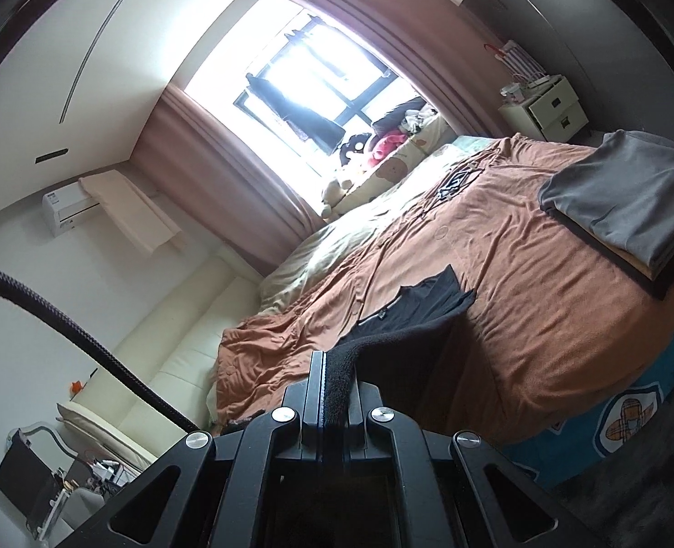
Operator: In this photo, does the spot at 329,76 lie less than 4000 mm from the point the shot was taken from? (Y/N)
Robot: Y
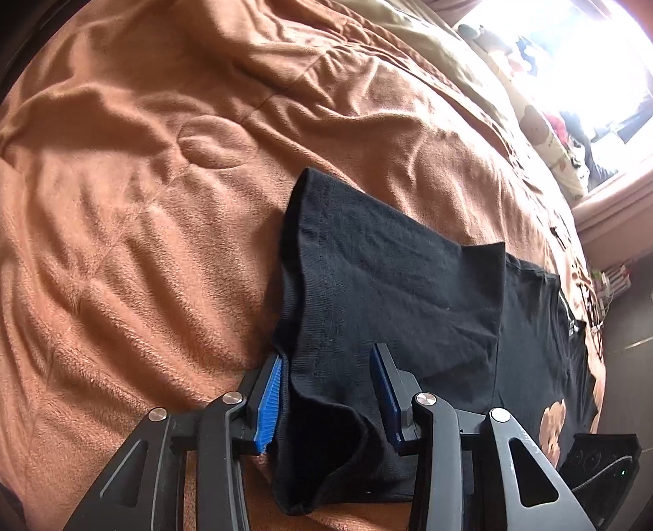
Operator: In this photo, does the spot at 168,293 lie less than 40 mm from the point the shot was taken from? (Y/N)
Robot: N
